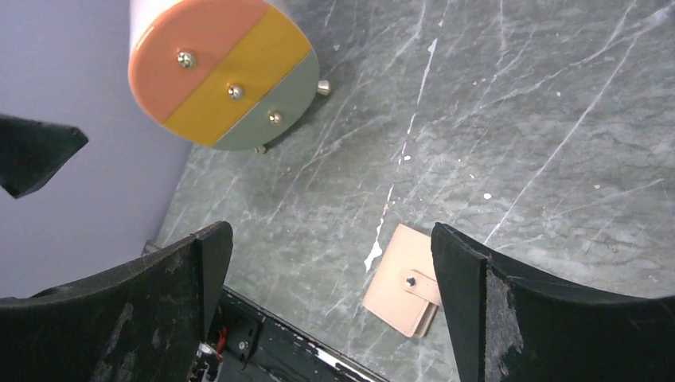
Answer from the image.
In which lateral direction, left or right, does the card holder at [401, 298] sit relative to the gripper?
For the card holder at [401, 298], it's right.

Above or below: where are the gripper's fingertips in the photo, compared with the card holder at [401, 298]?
The gripper's fingertips appear above the card holder at [401, 298] in the photo.

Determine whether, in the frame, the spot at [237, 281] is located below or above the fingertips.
The spot at [237, 281] appears below the fingertips in the frame.

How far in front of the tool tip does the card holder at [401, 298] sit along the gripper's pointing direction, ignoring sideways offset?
Close to 7.0cm.

